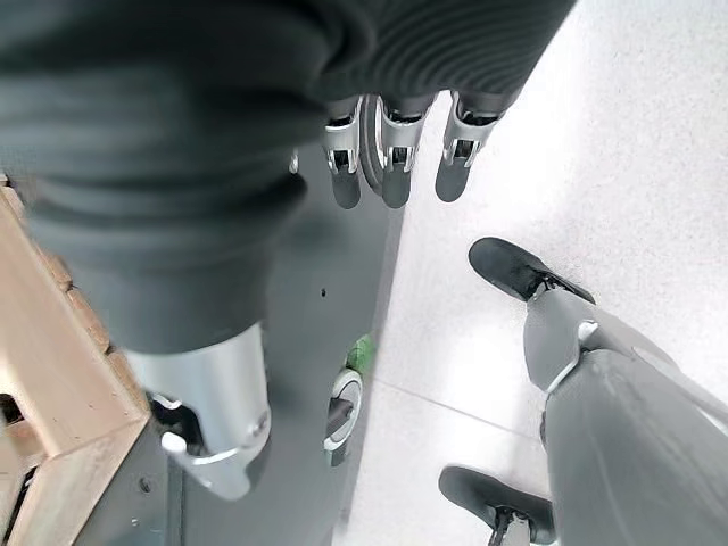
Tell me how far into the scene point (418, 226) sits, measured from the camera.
652 mm
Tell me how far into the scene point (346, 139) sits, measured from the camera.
152 mm
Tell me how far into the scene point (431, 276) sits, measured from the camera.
651 mm
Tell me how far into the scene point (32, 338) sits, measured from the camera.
211 mm
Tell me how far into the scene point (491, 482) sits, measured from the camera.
635 mm
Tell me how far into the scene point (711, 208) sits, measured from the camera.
486 mm
